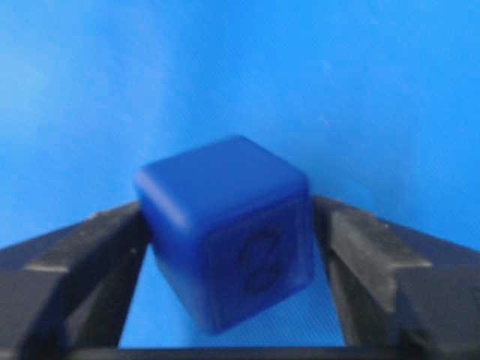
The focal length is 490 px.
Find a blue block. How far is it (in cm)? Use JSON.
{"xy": [226, 240], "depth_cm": 11.3}
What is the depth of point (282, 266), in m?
0.128
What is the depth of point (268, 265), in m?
0.124
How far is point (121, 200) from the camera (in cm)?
19.3
